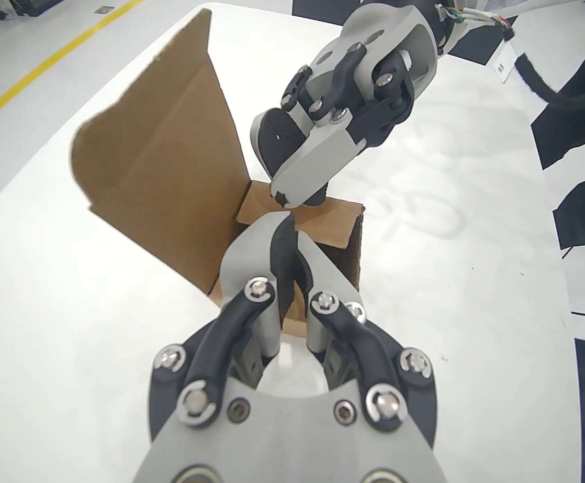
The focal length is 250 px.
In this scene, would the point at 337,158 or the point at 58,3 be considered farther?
the point at 58,3

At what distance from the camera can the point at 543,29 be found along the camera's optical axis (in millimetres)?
2160

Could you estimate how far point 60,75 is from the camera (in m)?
1.312

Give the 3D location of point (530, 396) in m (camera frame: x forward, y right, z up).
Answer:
(0.192, 0.198, -0.129)

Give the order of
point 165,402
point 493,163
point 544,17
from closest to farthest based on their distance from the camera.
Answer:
point 165,402
point 493,163
point 544,17

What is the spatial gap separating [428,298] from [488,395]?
0.285 feet

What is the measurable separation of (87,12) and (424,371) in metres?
2.841

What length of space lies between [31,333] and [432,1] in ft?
1.215

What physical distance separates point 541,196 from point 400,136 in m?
0.187

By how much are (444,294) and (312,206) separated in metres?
0.162

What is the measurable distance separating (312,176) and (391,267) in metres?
0.149

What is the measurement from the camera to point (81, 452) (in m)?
0.161

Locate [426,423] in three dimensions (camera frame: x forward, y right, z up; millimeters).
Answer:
(64, 35, -48)

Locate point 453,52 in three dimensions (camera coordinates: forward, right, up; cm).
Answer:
(82.6, 57.2, 66.7)

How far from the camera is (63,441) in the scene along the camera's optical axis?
0.532ft

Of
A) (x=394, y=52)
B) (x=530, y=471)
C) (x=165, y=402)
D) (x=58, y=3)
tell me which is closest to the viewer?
(x=165, y=402)

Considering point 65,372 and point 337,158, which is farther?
point 65,372

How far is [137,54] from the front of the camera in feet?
4.740

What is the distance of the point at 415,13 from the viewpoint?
0.117m

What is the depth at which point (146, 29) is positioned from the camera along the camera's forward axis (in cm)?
157.4

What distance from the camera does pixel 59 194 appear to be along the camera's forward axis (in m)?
0.246

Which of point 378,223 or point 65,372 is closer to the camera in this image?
point 65,372

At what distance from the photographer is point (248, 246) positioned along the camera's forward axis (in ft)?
0.310
